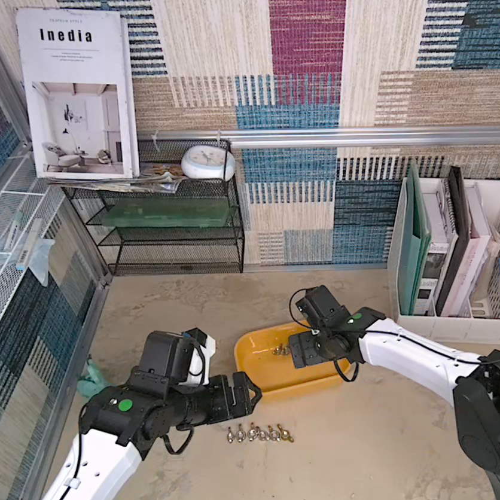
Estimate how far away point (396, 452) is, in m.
0.905
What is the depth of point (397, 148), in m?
1.014
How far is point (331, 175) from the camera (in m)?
1.064
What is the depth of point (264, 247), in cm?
121.6
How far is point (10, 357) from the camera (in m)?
0.882
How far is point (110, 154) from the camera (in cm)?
81.1
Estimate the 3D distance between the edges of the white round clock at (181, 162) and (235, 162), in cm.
10.4
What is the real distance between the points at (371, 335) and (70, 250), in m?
0.837
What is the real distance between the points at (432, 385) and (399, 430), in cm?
37.2
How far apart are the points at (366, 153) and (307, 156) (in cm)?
13.1
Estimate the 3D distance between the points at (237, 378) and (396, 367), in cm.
23.7
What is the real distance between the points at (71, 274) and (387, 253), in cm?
81.1
